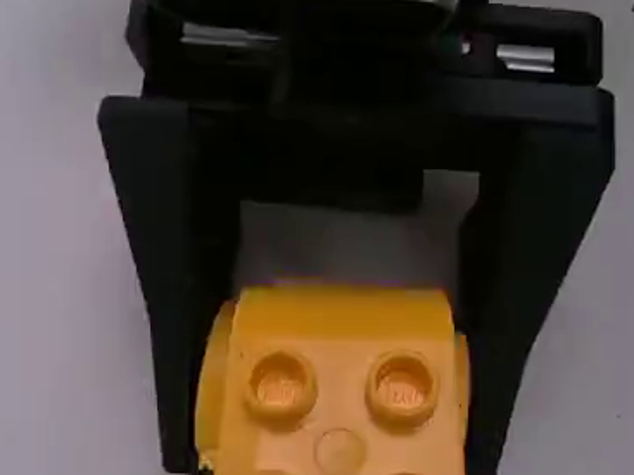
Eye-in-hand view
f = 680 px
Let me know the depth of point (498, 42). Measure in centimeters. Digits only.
13.9
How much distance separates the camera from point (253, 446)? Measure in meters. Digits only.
0.086
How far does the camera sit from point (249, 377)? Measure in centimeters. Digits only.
8.9
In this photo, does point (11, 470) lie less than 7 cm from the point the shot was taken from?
No.
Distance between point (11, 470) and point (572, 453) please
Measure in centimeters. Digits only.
13.5
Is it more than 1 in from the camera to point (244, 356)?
Yes.
